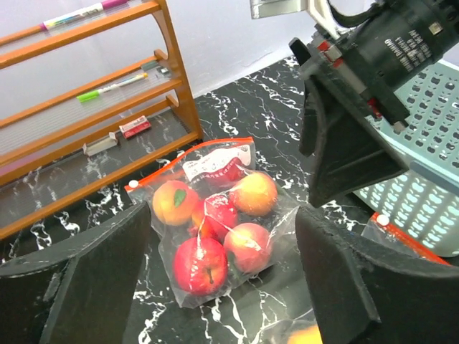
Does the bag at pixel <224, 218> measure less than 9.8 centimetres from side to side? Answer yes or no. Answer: No.
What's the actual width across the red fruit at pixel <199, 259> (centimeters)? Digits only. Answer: 7.3
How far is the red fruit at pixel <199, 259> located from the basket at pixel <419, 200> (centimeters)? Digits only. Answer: 29.0
